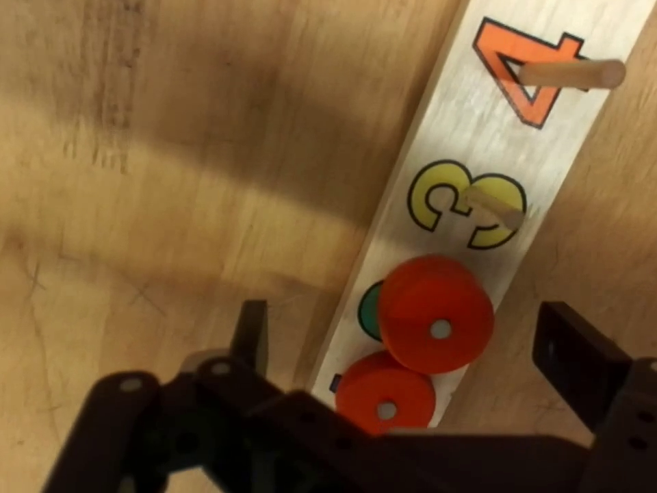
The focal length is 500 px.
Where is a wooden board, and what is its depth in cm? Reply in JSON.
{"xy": [499, 131], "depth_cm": 16.2}
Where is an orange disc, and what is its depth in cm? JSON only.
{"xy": [384, 396], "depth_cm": 18.1}
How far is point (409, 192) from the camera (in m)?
0.17
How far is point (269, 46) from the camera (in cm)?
16.2
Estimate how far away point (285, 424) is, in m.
0.09
